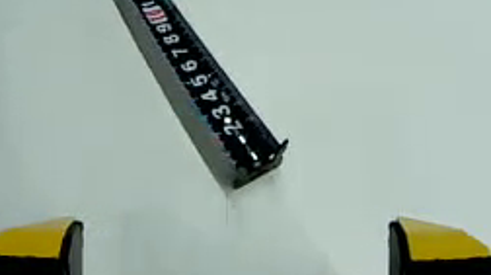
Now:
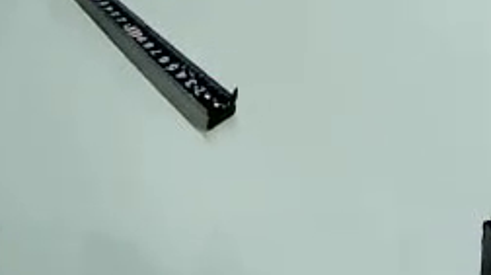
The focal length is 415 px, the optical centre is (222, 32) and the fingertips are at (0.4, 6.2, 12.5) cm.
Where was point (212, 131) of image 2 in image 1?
[241, 190]
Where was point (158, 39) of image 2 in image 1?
[186, 32]
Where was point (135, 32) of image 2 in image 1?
[157, 15]
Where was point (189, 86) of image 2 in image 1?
[218, 117]
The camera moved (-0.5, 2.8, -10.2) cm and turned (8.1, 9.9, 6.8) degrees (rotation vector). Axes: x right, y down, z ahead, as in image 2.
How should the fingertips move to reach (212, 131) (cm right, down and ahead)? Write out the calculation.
In image 1: (241, 190)
Lens distortion: small
Corrected for the turn = (241, 190) rotated by (-8.1, -9.9, -6.8) degrees = (192, 263)
Disparity in y = 263 - 131 = 132 px
Pixels from centre = 263 - 32 = 231 px
Depth = (focal length * move down - pixels from centre * move ahead) / disparity = (415 * 2.8 - 231 * (-10.2)) / 132 = (1162 - (-2356.2)) / 132 = 3518.2 / 132 = 26.7 cm
Right of the camera = (x - centre x) * depth / focal length = (212 - 222) * 26.7 / 415 = -0.6 cm
Down from the camera = (y - centre y) * depth / focal length = (131 - 32) * 26.7 / 415 = 6.4 cm
Offset = (right, down, depth) - fingertips = (-0.6, 6.4, 26.7) - (0.4, 6.2, 12.5) = (-1.0, 0.2, 14.2) cm
Between the fingers? no
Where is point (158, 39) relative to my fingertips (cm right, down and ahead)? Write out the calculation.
In image 1: (186, 32)
Lens distortion: small
Corrected for the turn = (186, 32) rotated by (-8.1, -9.9, -6.8) degrees = (115, 101)
Disparity in y = 101 - 39 = 62 px
Pixels from centre = 101 - 32 = 69 px
Depth = (focal length * move down - pixels from centre * move ahead) / disparity = (415 * 2.8 - 69 * (-10.2)) / 62 = (1162 - (-703.8)) / 62 = 1865.8 / 62 = 30.1 cm
Right of the camera = (x - centre x) * depth / focal length = (158 - 222) * 30.1 / 415 = -4.6 cm
Down from the camera = (y - centre y) * depth / focal length = (39 - 32) * 30.1 / 415 = 0.5 cm
Offset = (right, down, depth) - fingertips = (-4.6, 0.5, 30.1) - (0.4, 6.2, 12.5) = (-5.0, -5.7, 17.6) cm
Between the fingers? no
